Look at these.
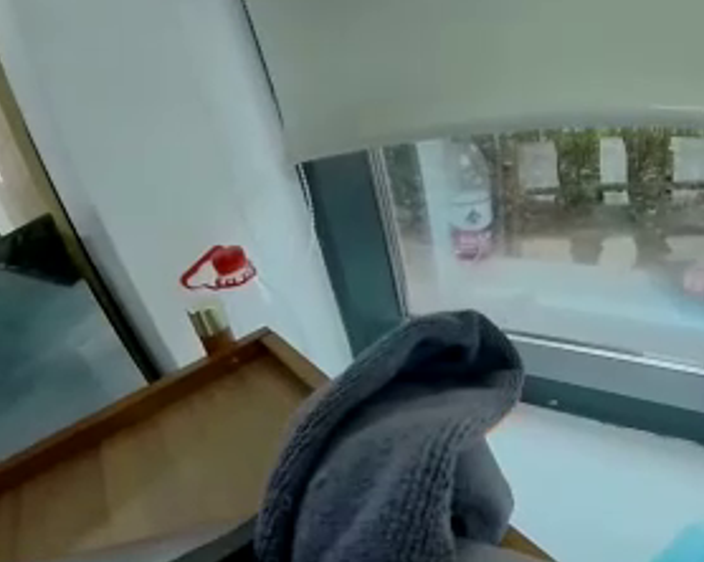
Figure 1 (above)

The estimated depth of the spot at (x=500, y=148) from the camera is 61.9 centimeters.
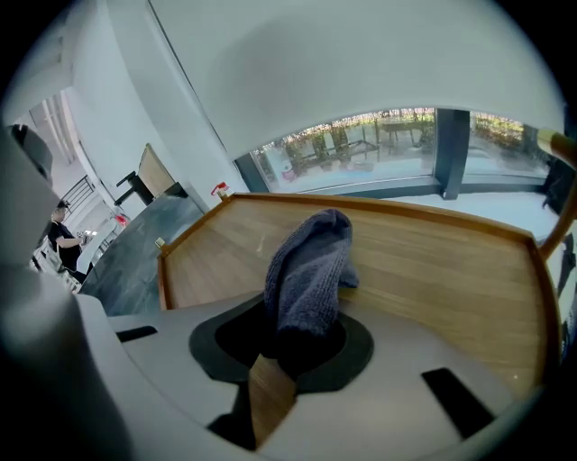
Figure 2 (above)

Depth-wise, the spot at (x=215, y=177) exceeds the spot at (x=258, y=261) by 32.5 centimeters.
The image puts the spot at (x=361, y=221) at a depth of 16.7 centimeters.
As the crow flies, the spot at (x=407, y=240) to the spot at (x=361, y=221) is 6.1 centimeters.
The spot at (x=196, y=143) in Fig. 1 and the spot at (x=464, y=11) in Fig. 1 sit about 26.7 centimeters from each other.
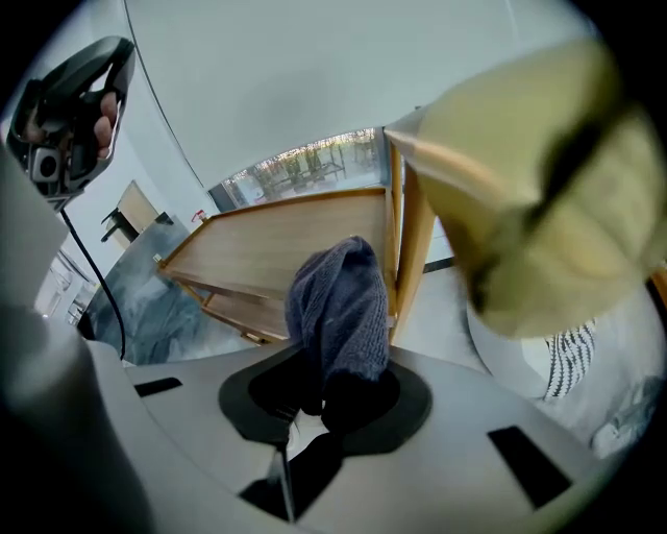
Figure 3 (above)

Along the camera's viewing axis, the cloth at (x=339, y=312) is 9.0 centimeters out.
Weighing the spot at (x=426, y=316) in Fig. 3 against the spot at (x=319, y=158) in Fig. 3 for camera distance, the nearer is the spot at (x=426, y=316) in Fig. 3.
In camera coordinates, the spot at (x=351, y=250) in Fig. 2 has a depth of 14.4 centimeters.
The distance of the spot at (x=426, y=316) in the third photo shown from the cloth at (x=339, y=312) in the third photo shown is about 80.8 centimeters.
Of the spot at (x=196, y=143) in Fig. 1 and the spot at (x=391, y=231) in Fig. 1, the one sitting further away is the spot at (x=391, y=231) in Fig. 1.
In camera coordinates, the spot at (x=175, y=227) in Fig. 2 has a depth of 36.0 centimeters.
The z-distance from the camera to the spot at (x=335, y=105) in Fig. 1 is 36.0 centimeters.
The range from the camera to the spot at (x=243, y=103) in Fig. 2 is 35.9 centimeters.
